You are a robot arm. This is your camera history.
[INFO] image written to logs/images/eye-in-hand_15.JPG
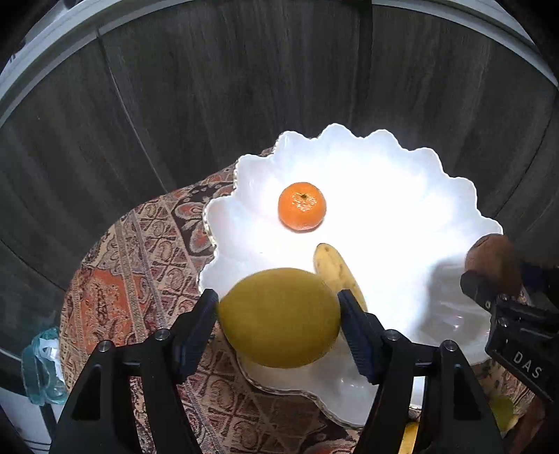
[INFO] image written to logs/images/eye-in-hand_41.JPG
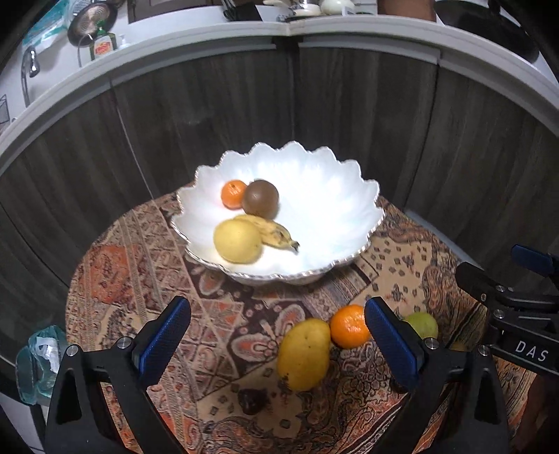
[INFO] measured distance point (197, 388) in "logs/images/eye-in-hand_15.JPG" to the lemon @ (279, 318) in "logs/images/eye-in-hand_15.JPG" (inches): 5
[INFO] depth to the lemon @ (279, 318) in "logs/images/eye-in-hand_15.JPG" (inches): 3
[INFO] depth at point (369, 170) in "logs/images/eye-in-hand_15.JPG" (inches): 9
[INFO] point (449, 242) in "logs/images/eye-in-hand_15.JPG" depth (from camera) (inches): 7
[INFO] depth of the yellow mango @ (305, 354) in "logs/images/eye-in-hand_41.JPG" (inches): 7
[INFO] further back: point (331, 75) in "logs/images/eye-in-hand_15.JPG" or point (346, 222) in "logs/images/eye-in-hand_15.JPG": point (331, 75) in "logs/images/eye-in-hand_15.JPG"
